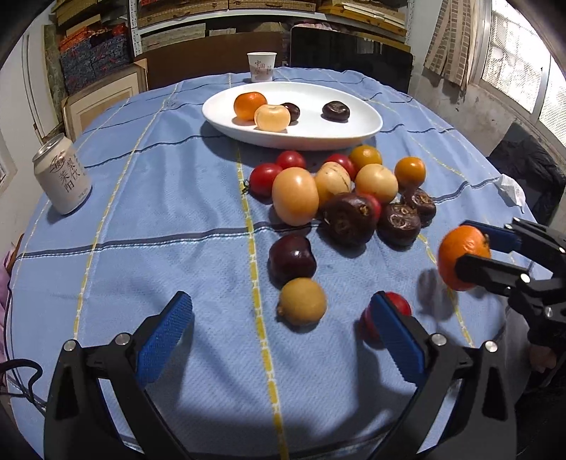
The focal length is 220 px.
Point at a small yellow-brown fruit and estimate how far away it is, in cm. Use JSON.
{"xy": [301, 301], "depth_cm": 11.6}
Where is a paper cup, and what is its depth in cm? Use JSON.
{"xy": [260, 67], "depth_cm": 41.4}
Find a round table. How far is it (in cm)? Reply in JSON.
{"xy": [141, 219], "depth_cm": 17.4}
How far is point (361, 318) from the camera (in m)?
0.129
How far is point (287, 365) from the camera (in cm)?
11.1
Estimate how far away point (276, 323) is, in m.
0.127
